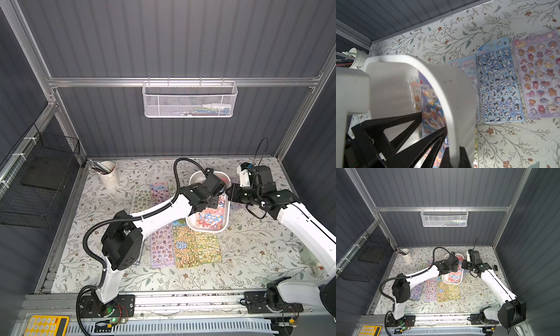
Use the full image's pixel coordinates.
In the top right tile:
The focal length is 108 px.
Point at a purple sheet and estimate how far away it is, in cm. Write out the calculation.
Position in the image: (547, 76)
Edges: (538, 34), (557, 116)
Size in the image = √((557 - 538)² + (116 - 34)²) = 84 px
Physical size ≈ 19.0 cm
Distance from the camera = focal length × physical size / size in the image = 108 × 19.0 / 84 = 24.4 cm
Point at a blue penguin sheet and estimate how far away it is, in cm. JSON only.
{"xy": [499, 84], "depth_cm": 29.1}
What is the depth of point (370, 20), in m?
0.521
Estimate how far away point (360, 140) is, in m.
0.113
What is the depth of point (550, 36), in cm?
26.2
